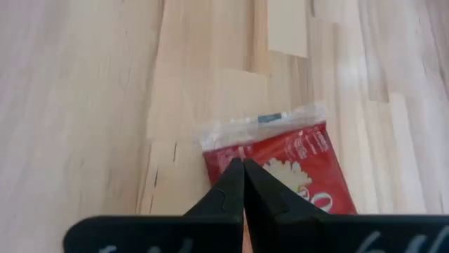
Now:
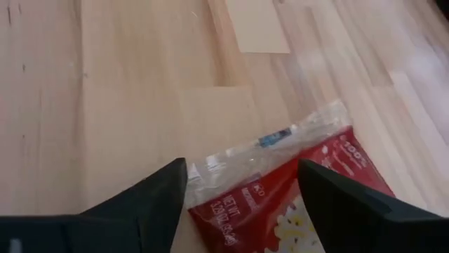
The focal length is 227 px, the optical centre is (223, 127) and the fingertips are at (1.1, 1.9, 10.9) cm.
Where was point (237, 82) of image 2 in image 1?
[259, 71]
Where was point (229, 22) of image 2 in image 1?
[265, 26]
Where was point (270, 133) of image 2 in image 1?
[268, 113]
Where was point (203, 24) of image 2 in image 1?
[246, 24]
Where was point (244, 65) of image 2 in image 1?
[267, 59]
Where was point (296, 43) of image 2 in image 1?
[315, 52]
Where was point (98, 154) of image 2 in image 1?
[158, 102]
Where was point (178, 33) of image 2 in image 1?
[226, 28]
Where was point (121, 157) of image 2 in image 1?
[170, 107]
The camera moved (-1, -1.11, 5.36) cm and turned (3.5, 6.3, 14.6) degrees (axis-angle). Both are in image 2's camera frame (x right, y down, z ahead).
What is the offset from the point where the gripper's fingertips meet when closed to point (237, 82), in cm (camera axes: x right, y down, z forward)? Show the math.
Same point in image 1: (259, 71)
Lens distortion: small
Without the rotation = (259, 71) rotated by (-3.5, -6.3, -14.6) degrees = (221, 82)
Disparity in x = 221 - 237 = -16 px
Pixels from centre = 221 - 223 = -2 px
Depth = (focal length * move right - pixels from centre * move ahead) / disparity = (227 * (-1) - (-2) * 5.36) / (-16) = (-227 - (-10.72)) / (-16) = -216.28 / (-16) = 13.5 cm
Right of the camera = (x - centre x) * depth / focal length = (237 - 223) * 13.5 / 227 = 0.8 cm
Down from the camera = (y - centre y) * depth / focal length = (82 - 127) * 13.5 / 227 = -2.7 cm
Offset = (right, down, depth) - fingertips = (0.8, -2.7, 13.5) - (1.1, 1.9, 10.9) = (-0.3, -4.6, 2.6) cm
Between the fingers? no
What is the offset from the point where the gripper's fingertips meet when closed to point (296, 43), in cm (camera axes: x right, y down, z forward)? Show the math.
Same point in image 1: (315, 52)
Lens distortion: small
Without the rotation = (315, 52) rotated by (-3.5, -6.3, -14.6) degrees = (267, 53)
Disparity in x = 267 - 296 = -29 px
Pixels from centre = 267 - 223 = 44 px
Depth = (focal length * move right - pixels from centre * move ahead) / disparity = (227 * (-1) - 44 * 5.36) / (-29) = (-227 - 235.84) / (-29) = -462.84 / (-29) = 16.0 cm
Right of the camera = (x - centre x) * depth / focal length = (296 - 223) * 16.0 / 227 = 5.1 cm
Down from the camera = (y - centre y) * depth / focal length = (43 - 127) * 16.0 / 227 = -5.9 cm
Offset = (right, down, depth) - fingertips = (5.1, -5.9, 16.0) - (1.1, 1.9, 10.9) = (4.0, -7.8, 5.1) cm
Between the fingers? no
